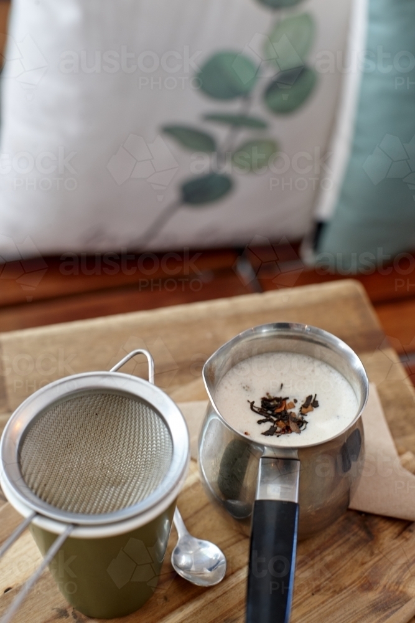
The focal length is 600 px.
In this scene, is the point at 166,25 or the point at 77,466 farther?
the point at 166,25

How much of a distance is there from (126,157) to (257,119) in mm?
196

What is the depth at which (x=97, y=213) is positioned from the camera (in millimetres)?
907

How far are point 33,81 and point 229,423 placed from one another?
58 cm

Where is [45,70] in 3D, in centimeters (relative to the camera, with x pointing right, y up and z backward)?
(-21, 31, -78)

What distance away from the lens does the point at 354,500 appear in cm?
49

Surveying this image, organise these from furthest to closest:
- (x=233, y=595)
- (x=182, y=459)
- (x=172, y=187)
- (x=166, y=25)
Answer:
(x=172, y=187), (x=166, y=25), (x=233, y=595), (x=182, y=459)

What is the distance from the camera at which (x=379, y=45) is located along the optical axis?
0.80m

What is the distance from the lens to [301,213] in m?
1.02

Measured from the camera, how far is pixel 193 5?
2.48 ft

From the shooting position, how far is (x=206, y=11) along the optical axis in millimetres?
764

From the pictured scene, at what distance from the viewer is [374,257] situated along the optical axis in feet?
3.39

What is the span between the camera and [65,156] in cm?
84

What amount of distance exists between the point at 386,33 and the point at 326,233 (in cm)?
32

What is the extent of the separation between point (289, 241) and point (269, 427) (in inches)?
27.9

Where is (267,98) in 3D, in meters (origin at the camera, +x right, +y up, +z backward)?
(0.09, 0.30, -0.84)

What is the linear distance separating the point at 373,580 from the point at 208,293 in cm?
61

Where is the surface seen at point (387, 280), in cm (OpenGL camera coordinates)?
(32, 6, -106)

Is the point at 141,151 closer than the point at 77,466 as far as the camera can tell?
No

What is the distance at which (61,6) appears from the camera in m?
0.73

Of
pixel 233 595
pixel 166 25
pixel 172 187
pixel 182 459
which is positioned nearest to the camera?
pixel 182 459

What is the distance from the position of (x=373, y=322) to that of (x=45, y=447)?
0.40 metres
